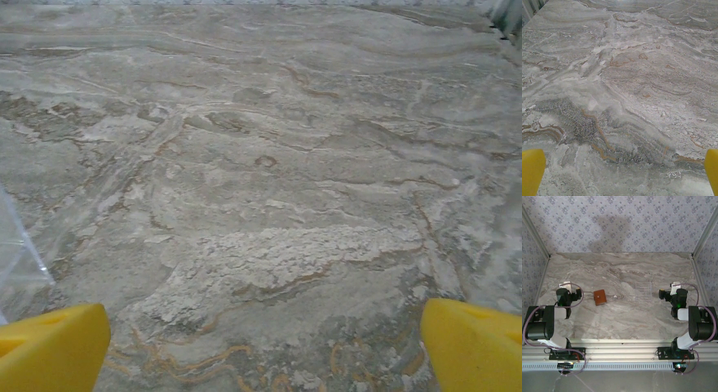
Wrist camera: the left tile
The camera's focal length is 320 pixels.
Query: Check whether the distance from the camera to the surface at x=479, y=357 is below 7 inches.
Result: yes
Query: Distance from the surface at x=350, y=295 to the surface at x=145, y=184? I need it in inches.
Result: They're about 5.6 inches apart.
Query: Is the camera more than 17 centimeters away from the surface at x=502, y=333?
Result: no
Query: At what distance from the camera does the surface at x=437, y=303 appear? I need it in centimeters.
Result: 8.7 centimeters or so.
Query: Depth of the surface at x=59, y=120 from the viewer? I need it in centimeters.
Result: About 25.0 centimeters from the camera.
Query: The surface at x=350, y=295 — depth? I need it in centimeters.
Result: The surface at x=350, y=295 sits about 16.0 centimeters away.
